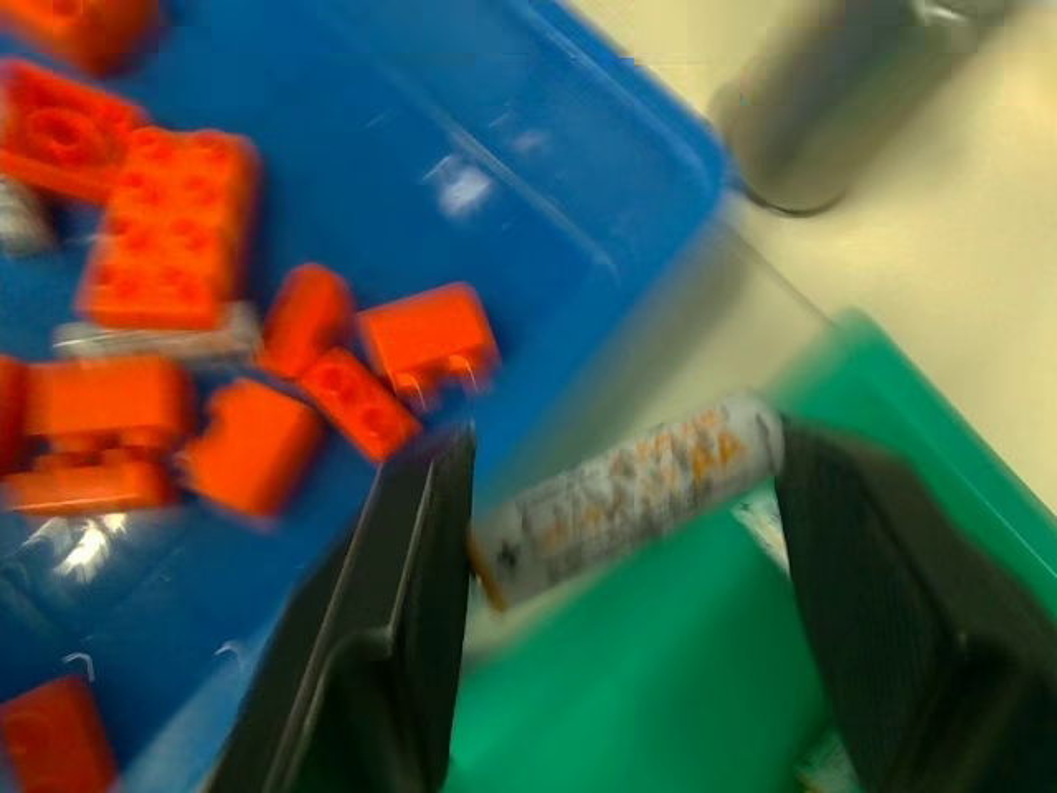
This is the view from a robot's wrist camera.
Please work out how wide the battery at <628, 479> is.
Approximately 0.6 inches.
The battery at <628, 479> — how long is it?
I make the battery at <628, 479> about 1.9 inches.
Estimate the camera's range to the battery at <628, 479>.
I'd say 3.6 inches.
